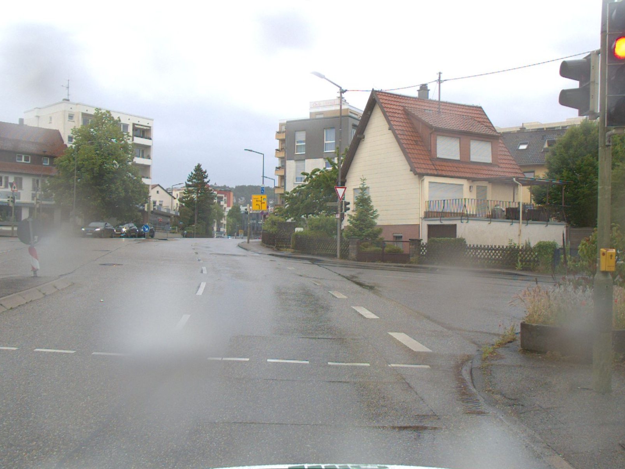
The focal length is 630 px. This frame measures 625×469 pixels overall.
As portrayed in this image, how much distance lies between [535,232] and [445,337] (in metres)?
25.4

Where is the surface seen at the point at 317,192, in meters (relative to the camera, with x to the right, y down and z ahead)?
(0.33, -2.72, 42.81)

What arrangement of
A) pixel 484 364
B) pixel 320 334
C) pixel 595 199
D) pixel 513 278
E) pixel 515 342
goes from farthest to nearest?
pixel 595 199
pixel 513 278
pixel 320 334
pixel 515 342
pixel 484 364

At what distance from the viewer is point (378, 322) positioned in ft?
35.4

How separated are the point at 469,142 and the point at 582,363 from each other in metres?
29.8

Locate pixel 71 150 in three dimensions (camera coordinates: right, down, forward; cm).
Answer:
(-2745, -909, 7144)

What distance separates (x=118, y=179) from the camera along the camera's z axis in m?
72.4

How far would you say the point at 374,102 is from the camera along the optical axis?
1438 inches

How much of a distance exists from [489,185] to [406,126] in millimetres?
5602

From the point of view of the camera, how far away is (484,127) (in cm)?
3717

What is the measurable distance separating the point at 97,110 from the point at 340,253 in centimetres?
5206

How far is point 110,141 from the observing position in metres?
73.9

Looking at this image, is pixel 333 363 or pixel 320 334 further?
pixel 320 334

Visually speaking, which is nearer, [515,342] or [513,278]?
[515,342]

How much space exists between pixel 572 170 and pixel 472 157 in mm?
9062

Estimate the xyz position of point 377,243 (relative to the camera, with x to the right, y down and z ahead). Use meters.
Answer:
(3.31, 0.46, 32.38)

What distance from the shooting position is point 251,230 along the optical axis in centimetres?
6261

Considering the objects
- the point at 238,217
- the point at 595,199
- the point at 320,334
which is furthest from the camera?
the point at 238,217

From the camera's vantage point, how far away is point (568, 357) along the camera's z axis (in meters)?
7.15

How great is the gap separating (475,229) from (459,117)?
9.70 m

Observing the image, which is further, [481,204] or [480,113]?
[480,113]

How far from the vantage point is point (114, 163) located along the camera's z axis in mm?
71047

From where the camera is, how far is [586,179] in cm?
3969
